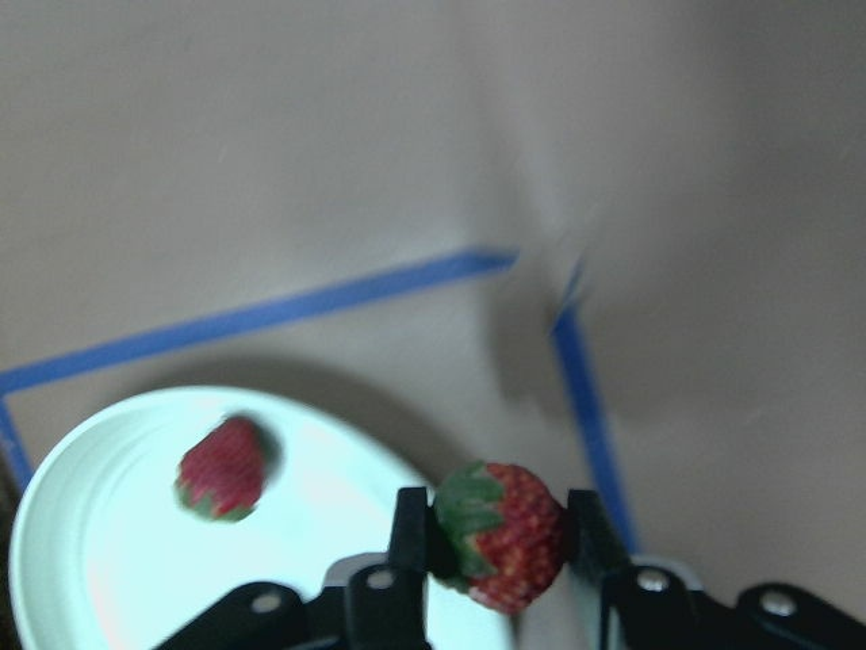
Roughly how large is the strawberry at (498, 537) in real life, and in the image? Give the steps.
Actual size ≈ 3.3 cm
Opposite edges: (498, 463), (498, 611)
Size in the image = 611 − 463 = 148 px
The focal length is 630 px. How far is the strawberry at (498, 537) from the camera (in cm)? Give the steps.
Depth = focal length × actual size ÷ size in the image = 630 × 3.3 ÷ 148 = 14.0 cm
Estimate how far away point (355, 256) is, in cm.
22.3
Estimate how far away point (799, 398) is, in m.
0.20
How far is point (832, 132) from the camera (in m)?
0.19
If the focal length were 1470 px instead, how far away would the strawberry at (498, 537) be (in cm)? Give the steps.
Depth = focal length × actual size ÷ size in the image = 1470 × 3.3 ÷ 148 = 32.8 cm
